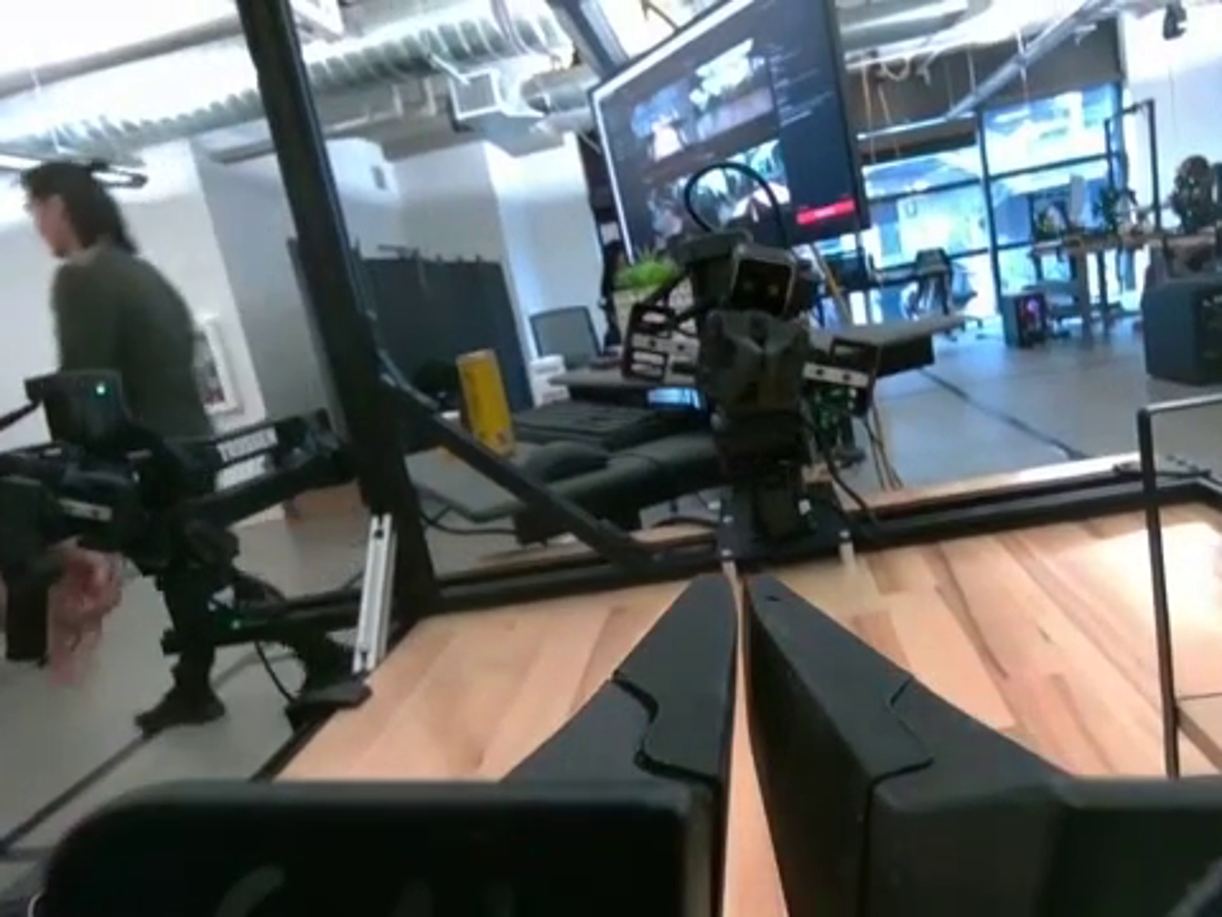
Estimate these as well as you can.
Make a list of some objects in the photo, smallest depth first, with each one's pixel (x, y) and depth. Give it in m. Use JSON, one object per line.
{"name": "yellow object", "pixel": [484, 398], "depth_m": 1.190}
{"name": "large monitor", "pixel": [757, 85], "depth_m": 1.232}

